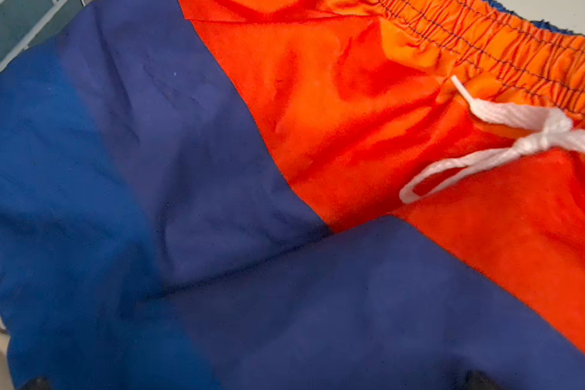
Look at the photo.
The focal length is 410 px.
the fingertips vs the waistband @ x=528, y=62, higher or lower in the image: lower
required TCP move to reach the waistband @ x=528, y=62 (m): 0.11 to the right, 0.05 up and 0.09 forward
